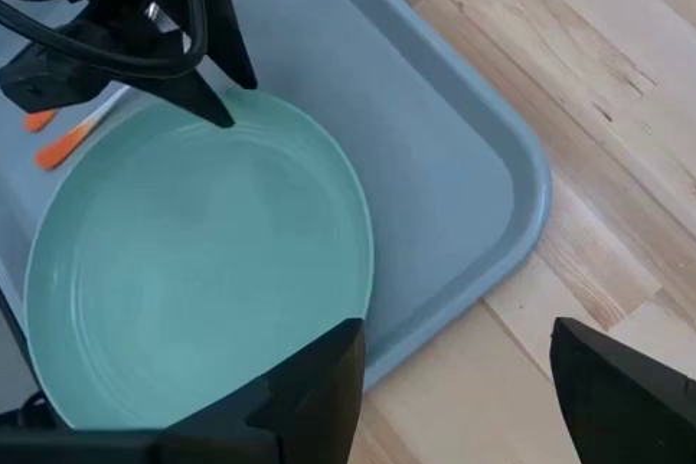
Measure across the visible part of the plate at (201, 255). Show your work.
Physical size ≈ 25.3 cm
Edge pixels: (29, 341), (347, 159)
Size in pixels = √((347 - 29)² + (341 - 159)²) = 366 px
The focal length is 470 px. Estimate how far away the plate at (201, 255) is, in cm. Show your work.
Depth = focal length × physical size / size in pixels = 470 × 25.3 / 366 = 32.5 cm
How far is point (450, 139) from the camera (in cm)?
31.9
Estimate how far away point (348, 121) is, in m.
0.34
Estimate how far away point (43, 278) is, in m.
0.34
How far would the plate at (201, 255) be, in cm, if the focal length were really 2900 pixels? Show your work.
Depth = focal length × physical size / size in pixels = 2900 × 25.3 / 366 = 200.5 cm
